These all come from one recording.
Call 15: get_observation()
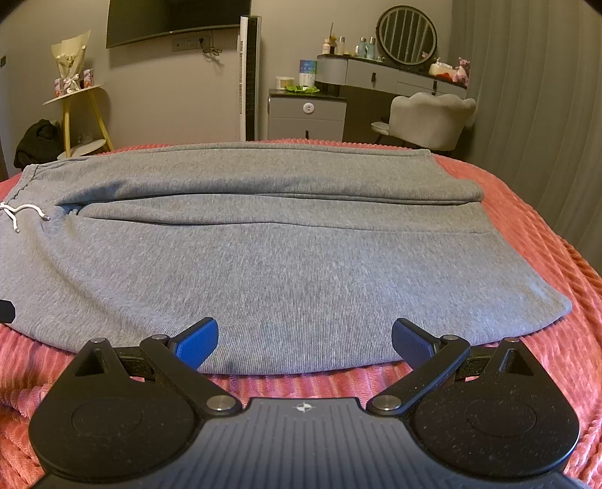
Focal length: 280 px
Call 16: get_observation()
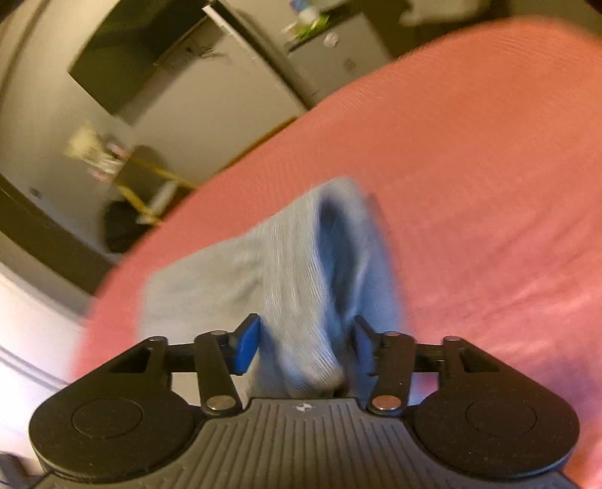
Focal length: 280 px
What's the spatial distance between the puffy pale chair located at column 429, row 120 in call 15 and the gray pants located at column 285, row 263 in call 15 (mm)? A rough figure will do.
1349
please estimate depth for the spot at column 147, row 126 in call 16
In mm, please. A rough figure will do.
1682
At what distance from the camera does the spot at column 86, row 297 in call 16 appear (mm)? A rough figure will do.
2738
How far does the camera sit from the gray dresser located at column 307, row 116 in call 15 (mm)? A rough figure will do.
1376
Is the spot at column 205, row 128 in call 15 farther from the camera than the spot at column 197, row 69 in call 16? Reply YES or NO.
YES.
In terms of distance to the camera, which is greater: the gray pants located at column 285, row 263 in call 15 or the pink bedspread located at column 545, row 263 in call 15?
pink bedspread
